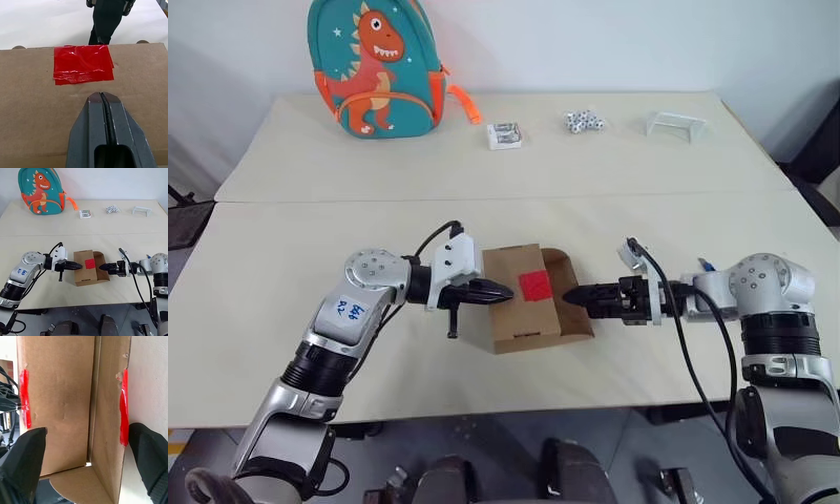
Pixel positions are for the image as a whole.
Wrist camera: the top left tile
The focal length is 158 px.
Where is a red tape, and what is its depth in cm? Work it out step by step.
Location: (83, 64)
Endpoints: (53, 66), (112, 61)
Size in pixels = √((112 − 53)² + (66 − 61)²) = 59 px
Real size ≈ 4.7 cm
Distance = focal length × real size / size in pixels = 158 × 4.7 / 59 = 12.6 cm
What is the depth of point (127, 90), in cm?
11.0
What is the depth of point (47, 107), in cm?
10.1
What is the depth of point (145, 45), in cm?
13.7
